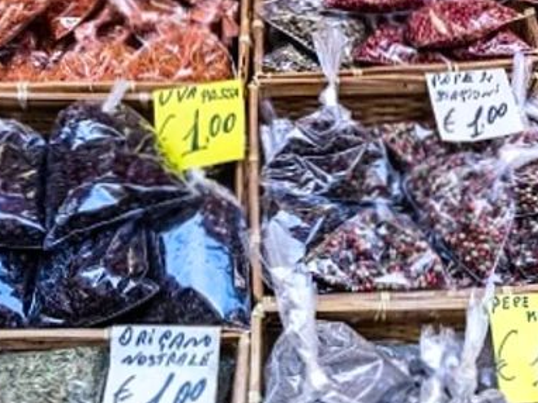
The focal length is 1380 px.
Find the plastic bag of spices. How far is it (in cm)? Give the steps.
Position in the image: (104, 169)
Endpoints: (51, 247), (141, 116)
Apparent size = sqrt((141 - 51)**2 + (247 - 116)**2) = 159 px
Real size ~ 14.9 cm
Distance = focal length * real size / apparent size = 1380 * 14.9 / 159 = 129.3 cm
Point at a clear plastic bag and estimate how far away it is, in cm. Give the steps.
Position in the image: (202, 262)
Endpoints: (190, 323), (214, 182)
Apparent size = sqrt((214 - 190)**2 + (323 - 182)**2) = 143 px
Real size ~ 13.5 cm
Distance = focal length * real size / apparent size = 1380 * 13.5 / 143 = 130.3 cm
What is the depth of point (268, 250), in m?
1.32
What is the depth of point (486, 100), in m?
1.42
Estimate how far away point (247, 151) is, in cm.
141.2
